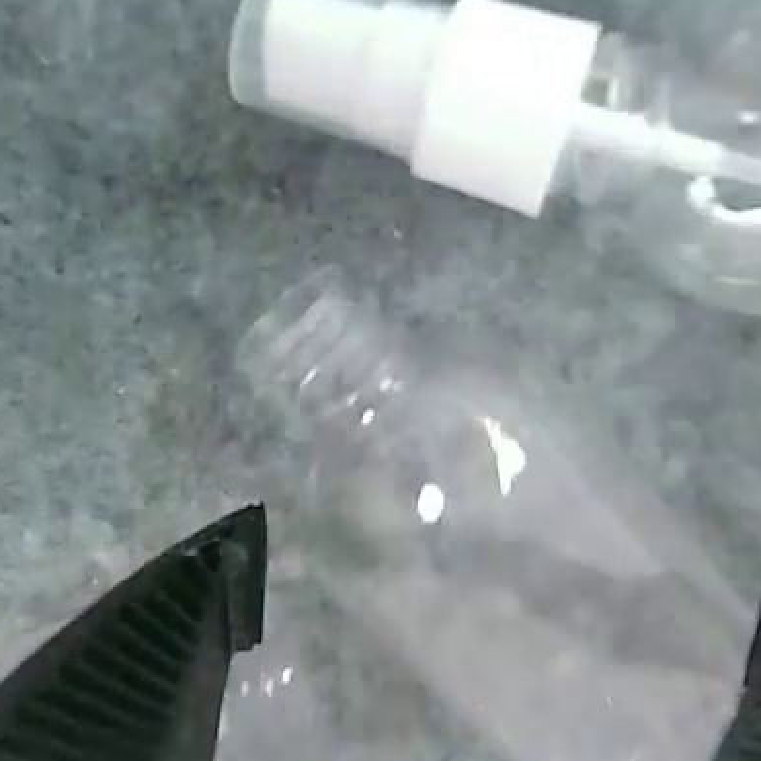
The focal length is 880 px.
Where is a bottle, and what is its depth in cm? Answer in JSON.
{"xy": [490, 543], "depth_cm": 15.3}
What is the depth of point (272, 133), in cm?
12.5
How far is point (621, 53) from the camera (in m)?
0.122
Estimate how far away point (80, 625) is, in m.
0.098
